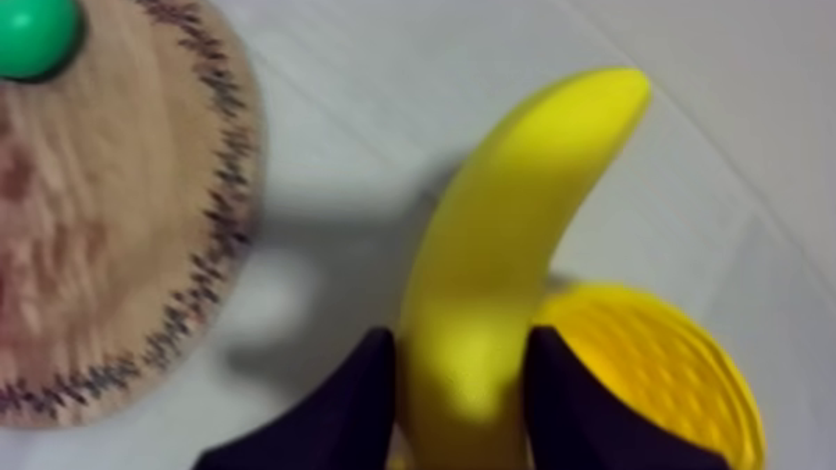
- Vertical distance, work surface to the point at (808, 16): 13 centimeters
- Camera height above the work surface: 31 centimeters
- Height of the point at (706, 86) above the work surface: 3 centimeters
